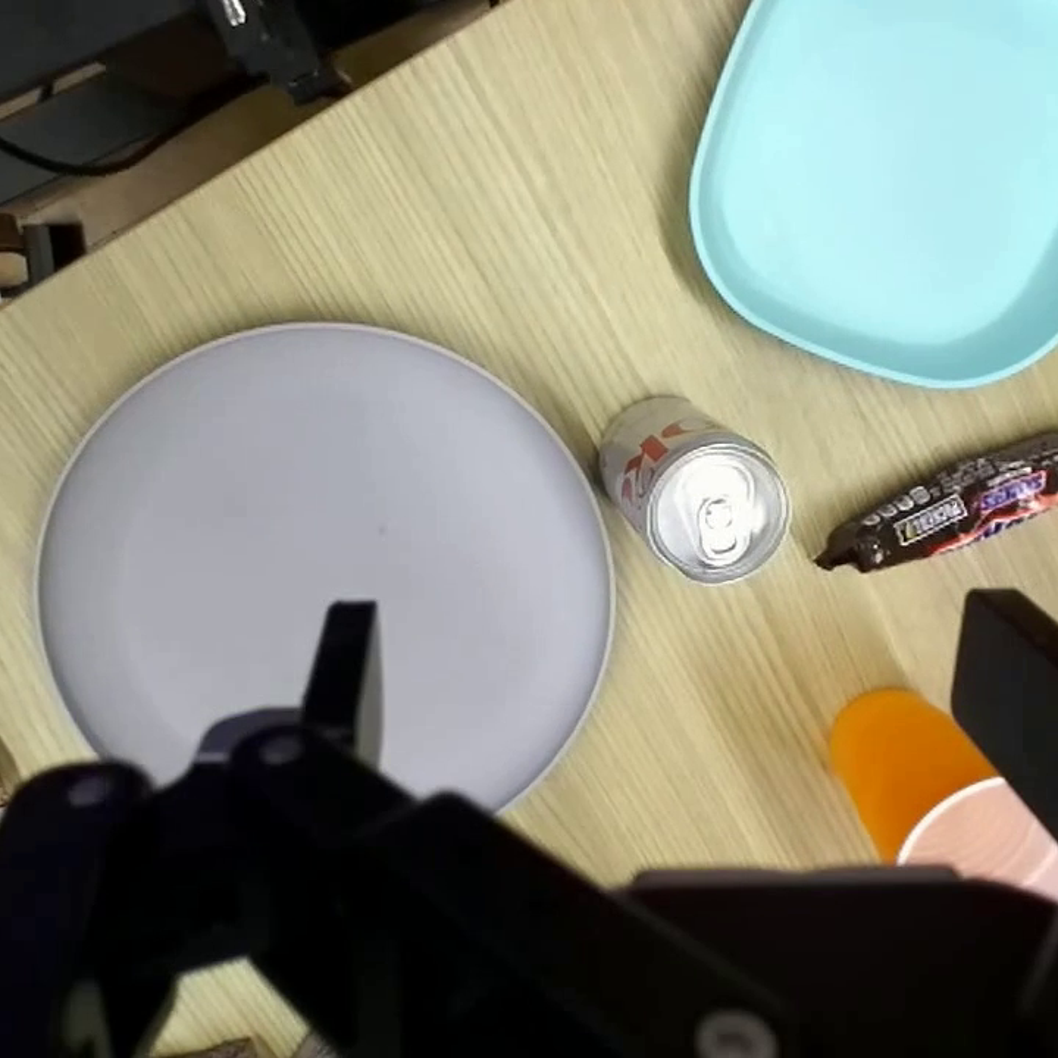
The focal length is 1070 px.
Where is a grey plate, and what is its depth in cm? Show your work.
Pixel: (326, 515)
Opposite edges: (42, 530), (614, 585)
Size in the image = √((614 - 42)² + (585 - 530)²) = 575 px
Real size ≈ 26.0 cm
Depth = focal length × real size / size in the image = 1070 × 26.0 / 575 = 48.4 cm
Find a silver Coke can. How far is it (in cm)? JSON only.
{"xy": [694, 491], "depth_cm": 39.5}
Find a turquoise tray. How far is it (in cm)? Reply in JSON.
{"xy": [930, 190], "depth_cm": 46.9}
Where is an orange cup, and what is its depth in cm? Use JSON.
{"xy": [900, 763], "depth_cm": 46.8}
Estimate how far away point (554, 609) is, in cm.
50.8
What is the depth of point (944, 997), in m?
0.080
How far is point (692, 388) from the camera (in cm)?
49.0
